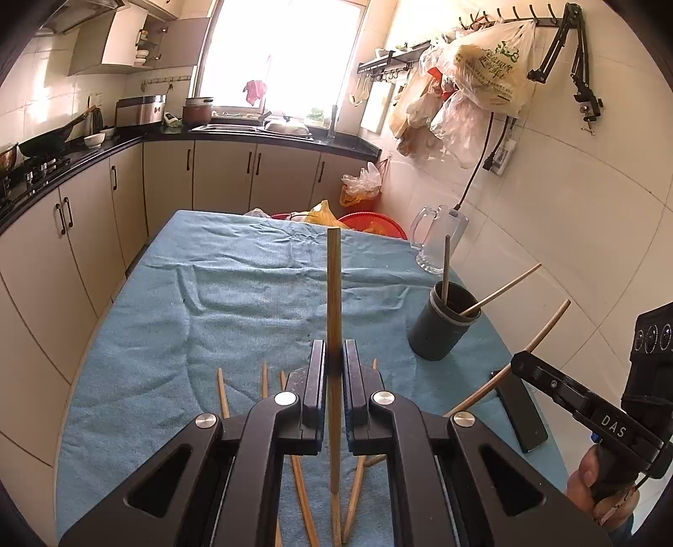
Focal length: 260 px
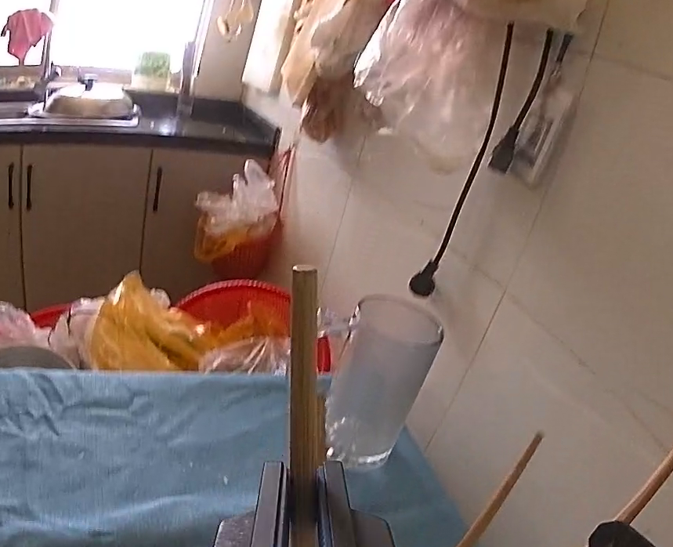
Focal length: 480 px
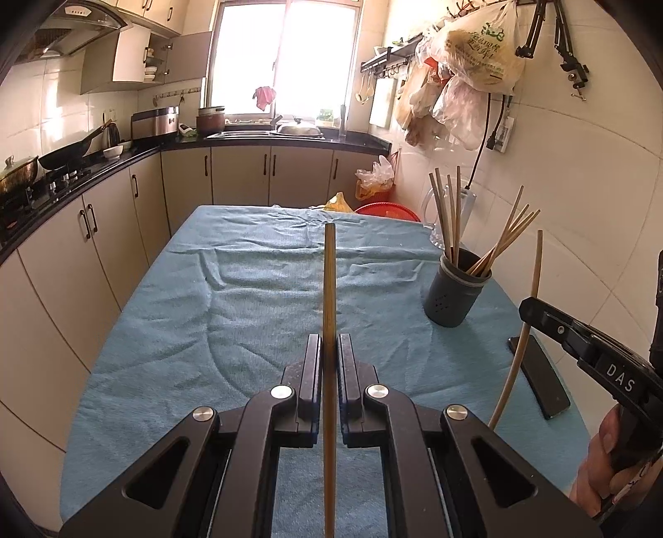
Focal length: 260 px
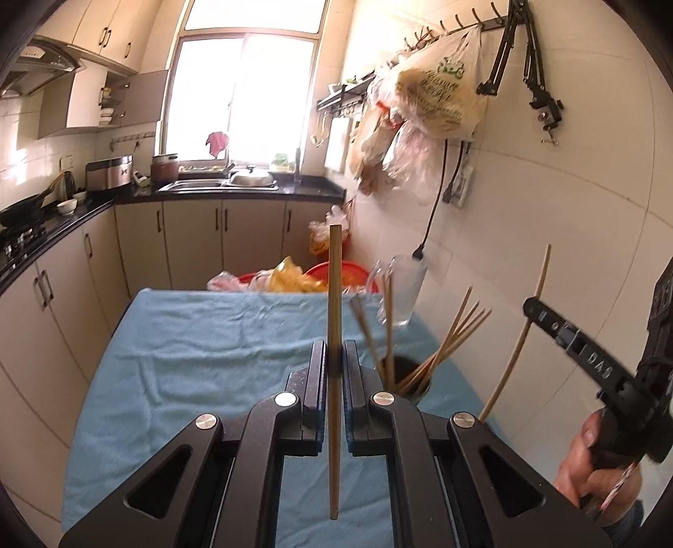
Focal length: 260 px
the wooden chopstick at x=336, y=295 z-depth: 120 millimeters
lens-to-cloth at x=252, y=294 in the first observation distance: 386 millimeters
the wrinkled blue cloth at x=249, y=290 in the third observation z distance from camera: 366 millimeters
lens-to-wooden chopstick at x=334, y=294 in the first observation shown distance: 113 millimeters
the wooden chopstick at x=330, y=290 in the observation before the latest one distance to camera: 121 millimeters
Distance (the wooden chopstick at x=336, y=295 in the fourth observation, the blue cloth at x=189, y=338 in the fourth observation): 433 millimeters
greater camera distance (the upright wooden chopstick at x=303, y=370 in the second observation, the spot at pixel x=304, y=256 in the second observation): the spot at pixel x=304, y=256 in the second observation
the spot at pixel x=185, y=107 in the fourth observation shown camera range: 1403 millimeters
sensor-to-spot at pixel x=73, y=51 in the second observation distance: 1468 millimeters
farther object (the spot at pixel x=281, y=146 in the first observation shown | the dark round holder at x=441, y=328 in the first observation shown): the spot at pixel x=281, y=146 in the first observation shown
